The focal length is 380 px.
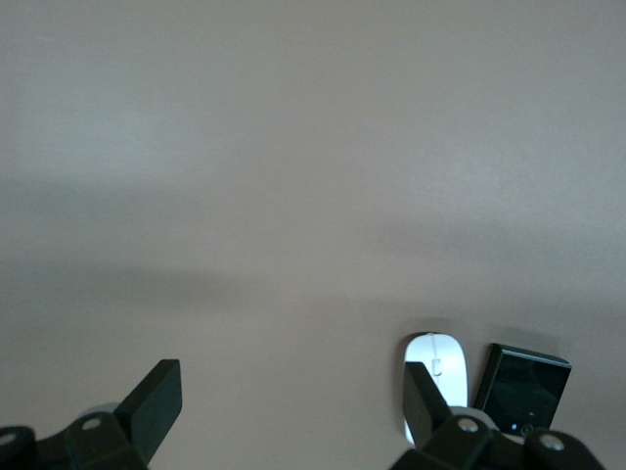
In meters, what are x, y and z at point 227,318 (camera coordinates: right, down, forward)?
(-0.082, 0.074, 0.351)

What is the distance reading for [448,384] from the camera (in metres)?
0.342

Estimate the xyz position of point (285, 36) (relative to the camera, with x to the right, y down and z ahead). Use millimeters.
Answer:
(-26, -173, 321)

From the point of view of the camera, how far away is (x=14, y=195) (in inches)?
13.05

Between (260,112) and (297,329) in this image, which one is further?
(297,329)

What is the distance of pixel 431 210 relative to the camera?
1.129 feet

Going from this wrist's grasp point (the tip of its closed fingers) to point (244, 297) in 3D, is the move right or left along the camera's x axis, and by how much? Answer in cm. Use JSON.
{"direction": "left", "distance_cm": 5.6}

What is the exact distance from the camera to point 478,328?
0.361 metres

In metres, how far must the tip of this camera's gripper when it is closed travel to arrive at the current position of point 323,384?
0.214

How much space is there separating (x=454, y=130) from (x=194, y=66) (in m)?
0.233

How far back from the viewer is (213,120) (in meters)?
0.328

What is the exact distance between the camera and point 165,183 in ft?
1.096

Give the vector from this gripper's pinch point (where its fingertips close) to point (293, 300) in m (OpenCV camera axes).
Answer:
(-0.010, -0.006, 0.187)

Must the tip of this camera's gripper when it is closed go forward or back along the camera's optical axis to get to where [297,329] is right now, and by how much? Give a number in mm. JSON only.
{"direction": "forward", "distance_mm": 191}

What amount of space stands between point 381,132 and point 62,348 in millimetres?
354

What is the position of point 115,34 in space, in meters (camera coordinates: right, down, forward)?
(-0.169, -0.172, 0.317)

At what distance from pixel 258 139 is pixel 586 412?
0.416 metres

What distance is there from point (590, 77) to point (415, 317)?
265 mm

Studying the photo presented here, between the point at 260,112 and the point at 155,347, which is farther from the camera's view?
the point at 155,347

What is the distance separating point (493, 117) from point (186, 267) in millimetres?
307

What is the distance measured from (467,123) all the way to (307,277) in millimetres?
198

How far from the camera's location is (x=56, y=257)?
0.339 meters

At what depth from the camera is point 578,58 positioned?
1.085 ft

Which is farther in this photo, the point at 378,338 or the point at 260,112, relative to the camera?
the point at 378,338

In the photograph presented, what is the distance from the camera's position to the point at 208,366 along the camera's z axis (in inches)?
14.05
